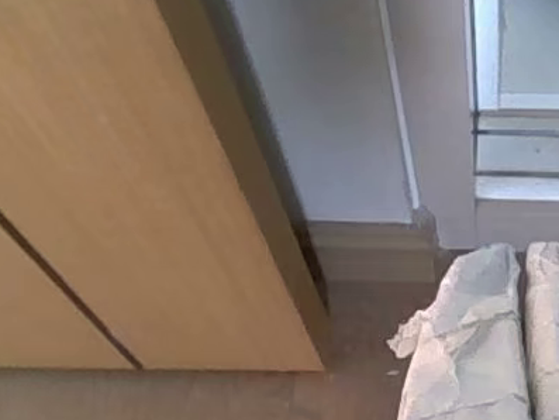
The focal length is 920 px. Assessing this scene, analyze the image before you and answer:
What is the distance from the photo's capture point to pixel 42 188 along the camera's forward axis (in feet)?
1.75

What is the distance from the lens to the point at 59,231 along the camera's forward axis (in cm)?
57.1

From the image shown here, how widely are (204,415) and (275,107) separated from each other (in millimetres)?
267

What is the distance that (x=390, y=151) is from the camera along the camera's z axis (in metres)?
0.65

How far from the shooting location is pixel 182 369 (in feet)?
2.50

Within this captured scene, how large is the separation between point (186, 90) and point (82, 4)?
6.1 cm

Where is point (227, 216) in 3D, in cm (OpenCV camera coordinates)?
(-2.7, 0.5, 53.7)

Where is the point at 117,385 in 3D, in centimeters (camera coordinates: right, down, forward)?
(-13.0, 14.6, 77.0)

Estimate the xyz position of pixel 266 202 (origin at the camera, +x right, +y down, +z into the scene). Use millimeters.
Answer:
(-5, -3, 563)

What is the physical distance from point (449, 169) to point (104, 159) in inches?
11.02

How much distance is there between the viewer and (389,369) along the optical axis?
734 mm

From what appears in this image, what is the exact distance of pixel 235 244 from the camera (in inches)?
22.09

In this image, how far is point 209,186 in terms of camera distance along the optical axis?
1.684 feet

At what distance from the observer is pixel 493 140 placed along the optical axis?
0.75 meters

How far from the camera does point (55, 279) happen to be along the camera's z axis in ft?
2.06
